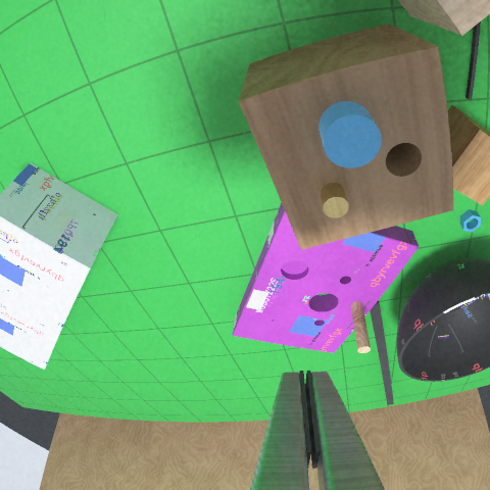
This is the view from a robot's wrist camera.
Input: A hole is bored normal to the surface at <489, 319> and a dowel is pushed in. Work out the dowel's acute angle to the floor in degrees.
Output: approx. 32 deg
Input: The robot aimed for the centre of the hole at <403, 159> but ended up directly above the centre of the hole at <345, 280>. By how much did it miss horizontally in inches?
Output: approx. 4.4 inches
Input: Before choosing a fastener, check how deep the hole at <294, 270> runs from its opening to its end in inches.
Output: approx. 0.2 inches
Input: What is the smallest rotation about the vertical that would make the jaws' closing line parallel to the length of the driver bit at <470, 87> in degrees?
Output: approx. 85 deg
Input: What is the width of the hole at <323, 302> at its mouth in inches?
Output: approx. 0.8 inches
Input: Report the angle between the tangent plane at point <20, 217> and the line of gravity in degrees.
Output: approx. 0 deg
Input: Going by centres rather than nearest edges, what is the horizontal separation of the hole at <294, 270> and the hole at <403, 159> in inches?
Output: approx. 4.3 inches
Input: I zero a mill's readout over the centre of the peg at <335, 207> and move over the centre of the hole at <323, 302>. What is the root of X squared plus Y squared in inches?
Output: approx. 4.7 inches
